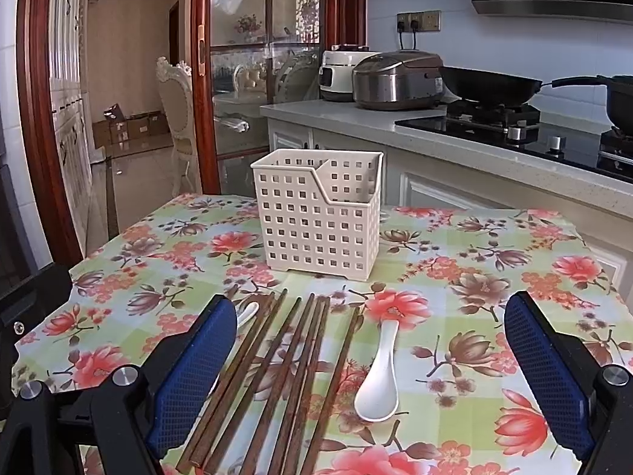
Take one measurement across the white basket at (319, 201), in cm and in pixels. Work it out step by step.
True size ~ 16.2 cm
Edge pixels: (310, 271), (318, 150)
Size in the image = sqrt((318 - 310)**2 + (271 - 150)**2) = 121 px
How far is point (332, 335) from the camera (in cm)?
37.4
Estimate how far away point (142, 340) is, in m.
0.34
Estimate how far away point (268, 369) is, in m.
0.32
